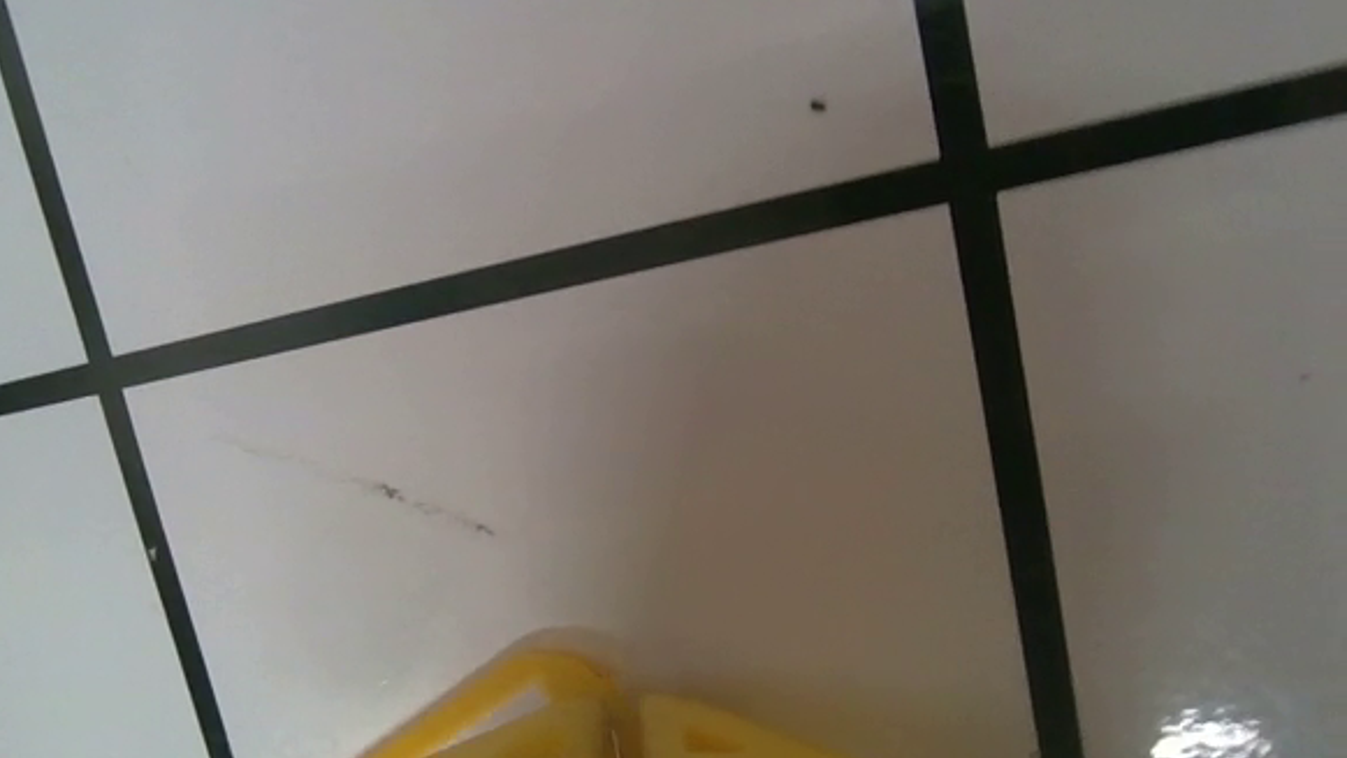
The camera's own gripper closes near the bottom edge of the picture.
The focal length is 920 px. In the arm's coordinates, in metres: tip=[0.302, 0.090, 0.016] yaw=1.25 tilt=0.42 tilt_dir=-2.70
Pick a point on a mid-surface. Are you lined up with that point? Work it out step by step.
Mid-surface: at (335, 70)
Where the gripper would land: (643, 712)
Offset right in the image ≈ -0.031 m
Offset up in the image ≈ 0.069 m
Image right, in the arm's axes = (cos(yaw), sin(yaw)) = (cos(1.25), sin(1.25)) = (0.315, 0.949)
Image up, in the arm's axes = (-sin(yaw), cos(yaw)) = (-0.949, 0.315)
Move = offset right × image right + offset up × image up = -0.031 × (0.315, 0.949) + 0.069 × (-0.949, 0.315) = (-0.075, -0.008) m
New position = tip + move = (0.302, 0.090) + (-0.075, -0.008) = (0.227, 0.082) m
Distance to move = √((-0.075)² + (-0.008)²) = 0.075 m
Lined up (within 0.02 m)? 0.075 ≥ 0.02, so no
